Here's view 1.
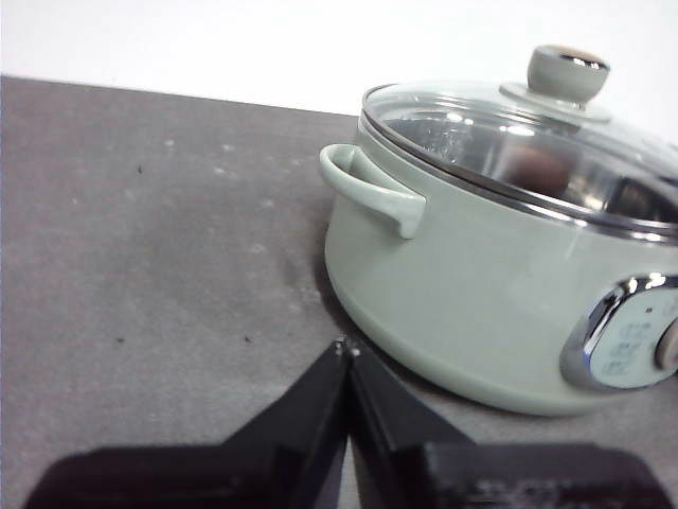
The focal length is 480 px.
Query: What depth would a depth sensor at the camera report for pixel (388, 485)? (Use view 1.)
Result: 7.5 centimetres
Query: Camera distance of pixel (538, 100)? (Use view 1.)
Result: 28.5 centimetres
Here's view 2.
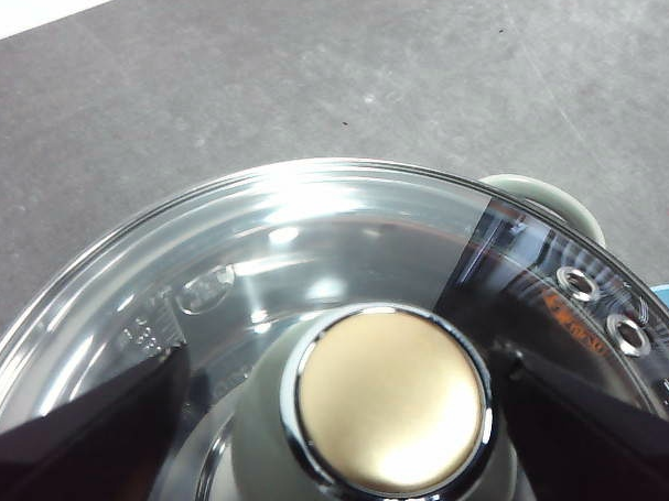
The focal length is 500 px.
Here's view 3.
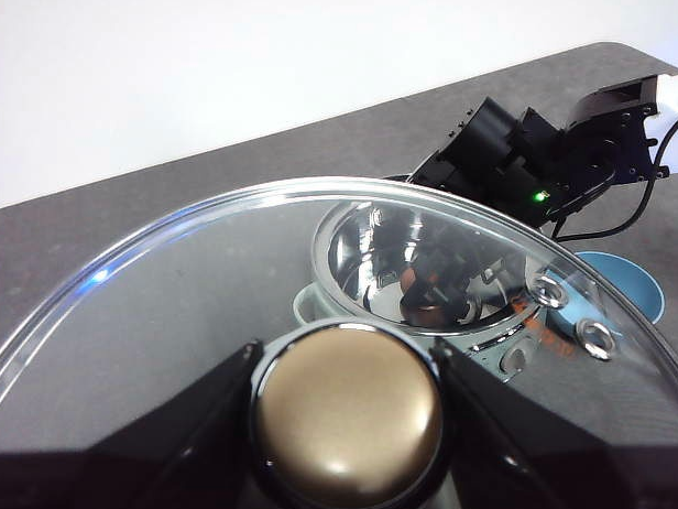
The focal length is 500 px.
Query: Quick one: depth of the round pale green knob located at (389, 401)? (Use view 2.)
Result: 10.5 centimetres
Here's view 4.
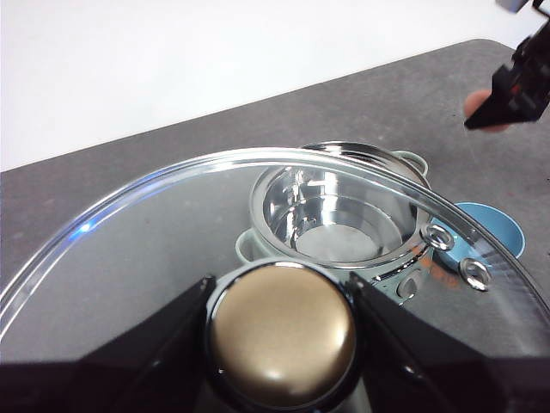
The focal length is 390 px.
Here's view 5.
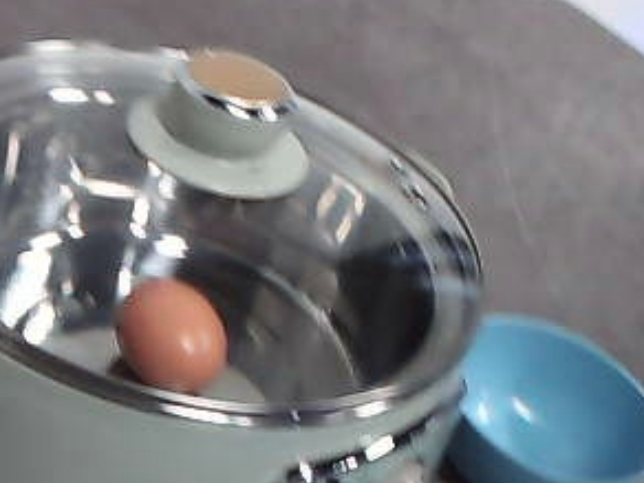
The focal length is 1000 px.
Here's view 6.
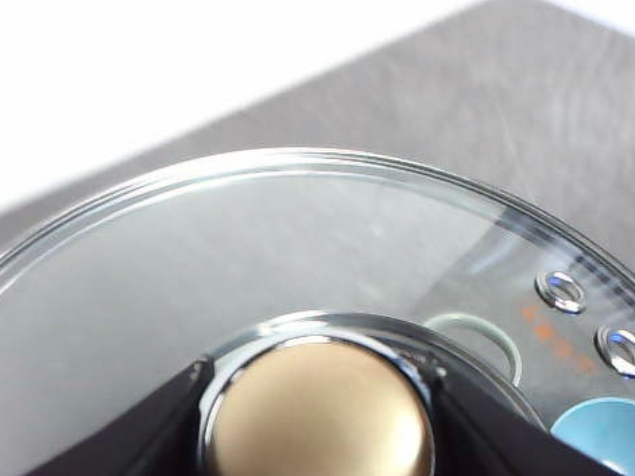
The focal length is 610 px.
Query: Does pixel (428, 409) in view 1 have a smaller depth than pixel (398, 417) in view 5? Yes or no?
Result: Yes
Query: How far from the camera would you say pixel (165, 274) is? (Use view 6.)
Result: 52.3 centimetres
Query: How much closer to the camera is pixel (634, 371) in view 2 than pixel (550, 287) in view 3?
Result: 3.3 centimetres
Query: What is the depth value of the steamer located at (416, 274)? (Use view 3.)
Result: 20.9 centimetres
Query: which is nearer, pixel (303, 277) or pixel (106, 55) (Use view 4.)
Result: Pixel (303, 277)
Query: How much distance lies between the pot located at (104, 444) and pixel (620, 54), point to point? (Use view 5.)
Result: 93.7 centimetres
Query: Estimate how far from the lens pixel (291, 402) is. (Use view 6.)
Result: 10.3 centimetres
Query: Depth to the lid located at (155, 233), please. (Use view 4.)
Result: 66.3 centimetres
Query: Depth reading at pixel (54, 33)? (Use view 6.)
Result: 59.6 centimetres
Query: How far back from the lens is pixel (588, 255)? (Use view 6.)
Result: 20.5 centimetres
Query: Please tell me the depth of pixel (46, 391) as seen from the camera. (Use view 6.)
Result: 44.4 centimetres
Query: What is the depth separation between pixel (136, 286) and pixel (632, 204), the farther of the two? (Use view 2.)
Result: 20.7 centimetres
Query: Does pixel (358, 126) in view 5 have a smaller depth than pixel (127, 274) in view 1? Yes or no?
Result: No
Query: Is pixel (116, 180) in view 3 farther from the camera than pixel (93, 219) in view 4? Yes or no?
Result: Yes
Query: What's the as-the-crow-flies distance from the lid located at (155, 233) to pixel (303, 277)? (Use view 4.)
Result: 59.3 centimetres
